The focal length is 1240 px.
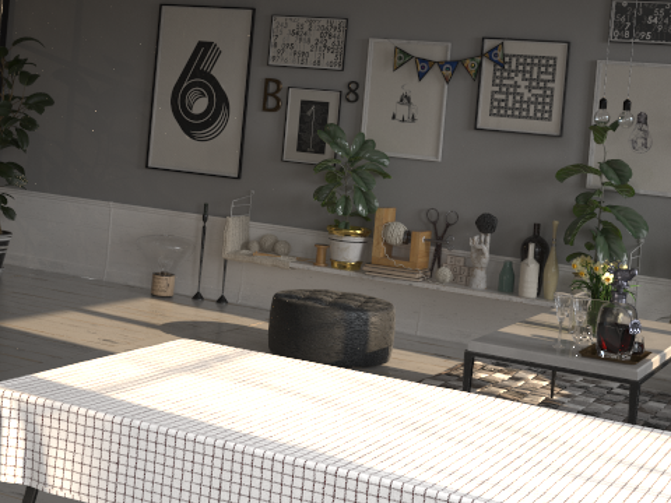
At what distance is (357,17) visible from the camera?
8408 mm

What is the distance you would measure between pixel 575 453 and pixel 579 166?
523 centimetres

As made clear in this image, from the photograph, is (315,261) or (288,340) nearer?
(288,340)

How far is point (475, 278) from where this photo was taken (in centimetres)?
796

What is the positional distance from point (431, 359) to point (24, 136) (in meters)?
3.60

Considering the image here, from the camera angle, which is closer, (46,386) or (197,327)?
(46,386)

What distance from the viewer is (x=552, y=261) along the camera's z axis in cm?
770

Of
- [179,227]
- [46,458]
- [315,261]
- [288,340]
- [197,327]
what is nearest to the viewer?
[46,458]

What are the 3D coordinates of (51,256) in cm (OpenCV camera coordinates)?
(-222, 4, 965)

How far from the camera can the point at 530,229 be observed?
800 centimetres

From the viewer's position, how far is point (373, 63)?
835 cm

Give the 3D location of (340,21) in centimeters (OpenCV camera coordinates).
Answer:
(4, -159, 844)

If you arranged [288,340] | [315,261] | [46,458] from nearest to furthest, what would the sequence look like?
[46,458]
[288,340]
[315,261]

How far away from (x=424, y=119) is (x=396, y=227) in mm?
754

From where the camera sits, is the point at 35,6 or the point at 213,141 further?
the point at 35,6

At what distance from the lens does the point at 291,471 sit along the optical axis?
2.32 meters

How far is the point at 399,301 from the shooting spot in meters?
8.41

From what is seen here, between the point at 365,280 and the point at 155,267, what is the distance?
4.94 feet

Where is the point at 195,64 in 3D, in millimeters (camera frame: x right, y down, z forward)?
(-1030, -1365, 8955)

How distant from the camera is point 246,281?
8.90 m

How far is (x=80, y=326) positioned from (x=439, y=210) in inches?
96.7

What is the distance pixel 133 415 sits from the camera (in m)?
2.51

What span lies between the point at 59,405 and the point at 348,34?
244 inches
